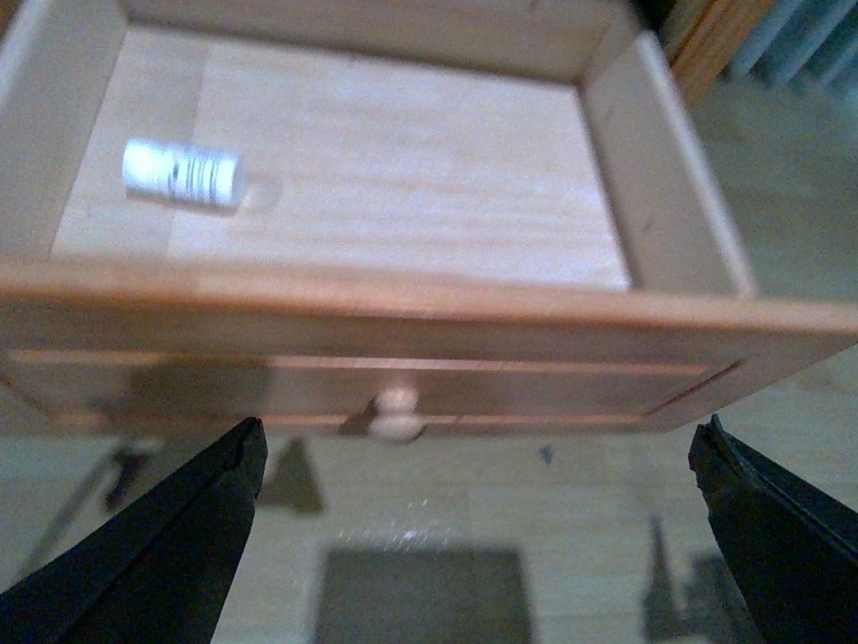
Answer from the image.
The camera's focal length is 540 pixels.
How far must I translate sideways so my jaws align with the drawer at <480, 222> in mm?

right by 26 millimetres

fingertips to the drawer at <480, 222>, forward component along the approach axis only in mm?

260 millimetres

